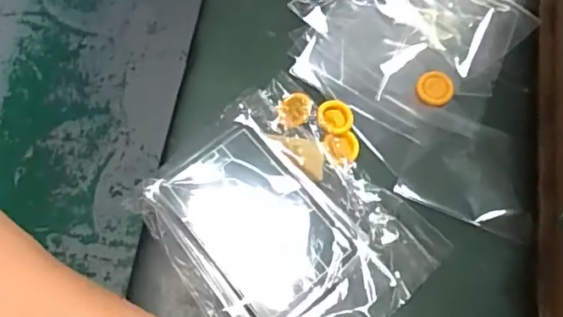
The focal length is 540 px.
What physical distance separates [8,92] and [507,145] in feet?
3.576

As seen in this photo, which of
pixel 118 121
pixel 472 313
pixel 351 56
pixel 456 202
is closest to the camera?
pixel 472 313

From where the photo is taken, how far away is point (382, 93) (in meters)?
0.314

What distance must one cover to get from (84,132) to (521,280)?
1005 mm

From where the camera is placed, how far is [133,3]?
1.253m

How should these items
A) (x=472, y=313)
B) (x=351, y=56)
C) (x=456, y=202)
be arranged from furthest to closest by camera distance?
(x=351, y=56) → (x=456, y=202) → (x=472, y=313)

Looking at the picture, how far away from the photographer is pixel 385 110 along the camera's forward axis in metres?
0.311

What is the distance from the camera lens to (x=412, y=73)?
12.52 inches

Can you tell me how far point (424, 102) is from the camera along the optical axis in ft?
1.022

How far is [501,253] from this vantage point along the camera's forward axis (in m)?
0.277

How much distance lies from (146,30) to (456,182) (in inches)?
41.30

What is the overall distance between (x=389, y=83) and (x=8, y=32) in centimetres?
115.6

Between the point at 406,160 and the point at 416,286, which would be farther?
the point at 406,160

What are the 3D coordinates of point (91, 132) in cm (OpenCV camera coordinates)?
(-39.6, -5.5, 111.9)

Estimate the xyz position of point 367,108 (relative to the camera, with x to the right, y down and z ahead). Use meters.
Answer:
(0.049, -0.029, 0.312)

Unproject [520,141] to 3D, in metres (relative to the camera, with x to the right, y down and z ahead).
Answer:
(0.132, -0.010, 0.304)

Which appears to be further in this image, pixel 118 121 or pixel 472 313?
pixel 118 121

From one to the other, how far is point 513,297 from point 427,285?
40mm

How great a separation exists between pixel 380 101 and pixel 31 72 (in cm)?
107.1

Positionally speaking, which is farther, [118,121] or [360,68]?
[118,121]

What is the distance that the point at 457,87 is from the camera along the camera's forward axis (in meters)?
0.314

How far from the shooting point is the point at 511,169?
0.299m

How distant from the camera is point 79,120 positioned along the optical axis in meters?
1.123
